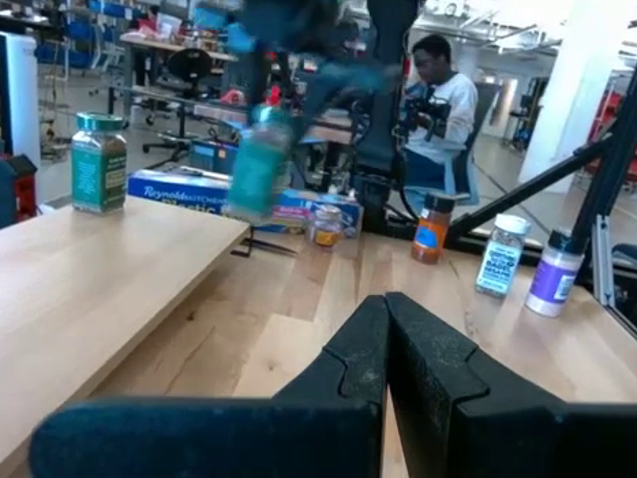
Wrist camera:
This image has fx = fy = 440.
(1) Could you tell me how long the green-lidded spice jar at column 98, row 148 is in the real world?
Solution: Around 10.6 cm.
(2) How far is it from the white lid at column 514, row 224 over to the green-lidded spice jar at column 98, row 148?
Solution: Around 50.5 cm.
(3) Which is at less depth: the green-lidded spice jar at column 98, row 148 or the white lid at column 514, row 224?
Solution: The green-lidded spice jar.
